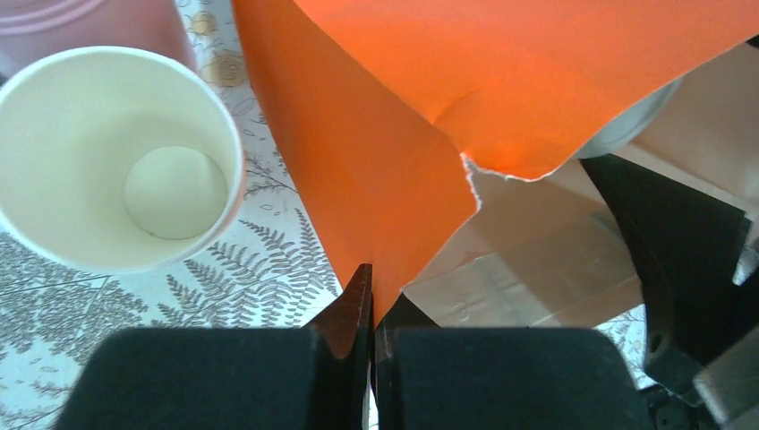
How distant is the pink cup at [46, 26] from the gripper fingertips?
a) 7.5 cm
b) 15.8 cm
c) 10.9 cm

b)

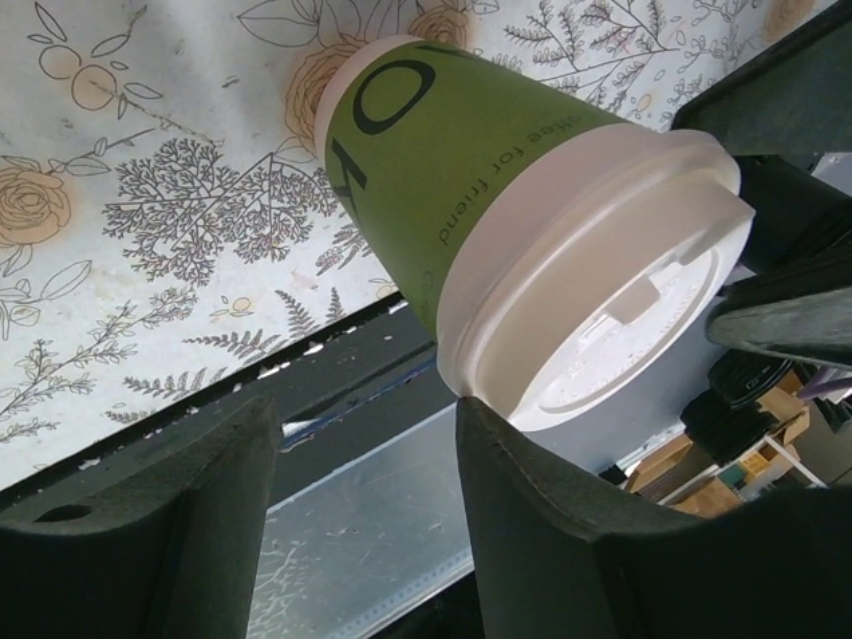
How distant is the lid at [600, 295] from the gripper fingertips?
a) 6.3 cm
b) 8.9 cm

a)

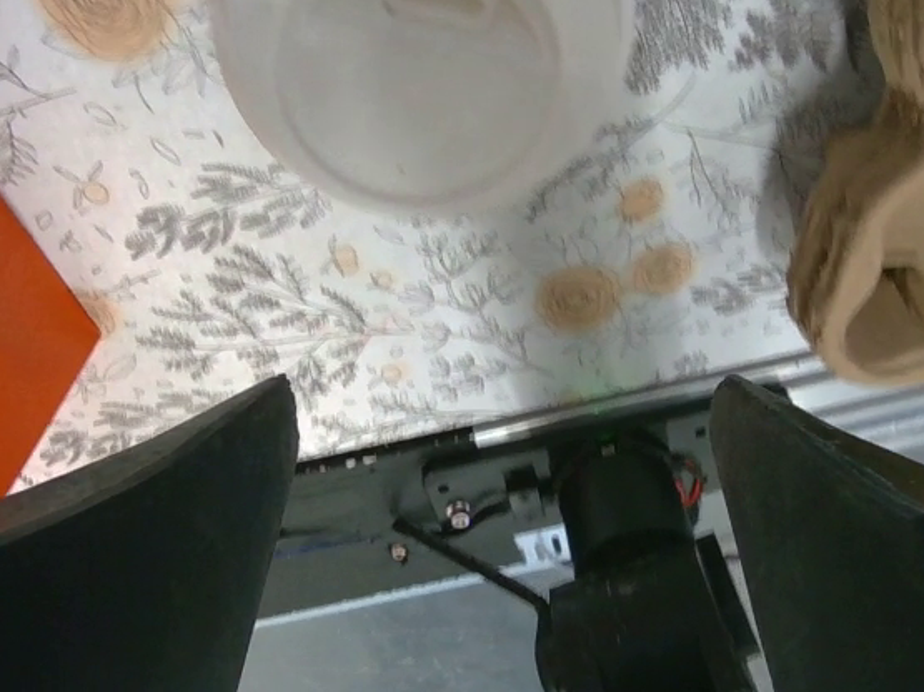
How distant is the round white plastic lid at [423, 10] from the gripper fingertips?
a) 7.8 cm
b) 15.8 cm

a)

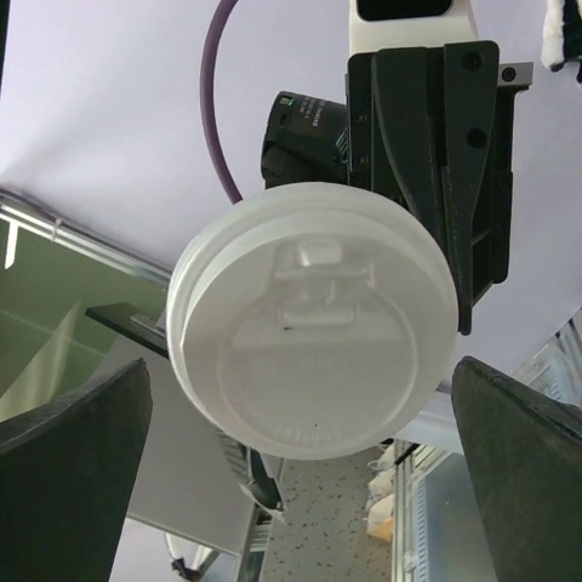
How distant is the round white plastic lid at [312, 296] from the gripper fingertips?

2.3 cm

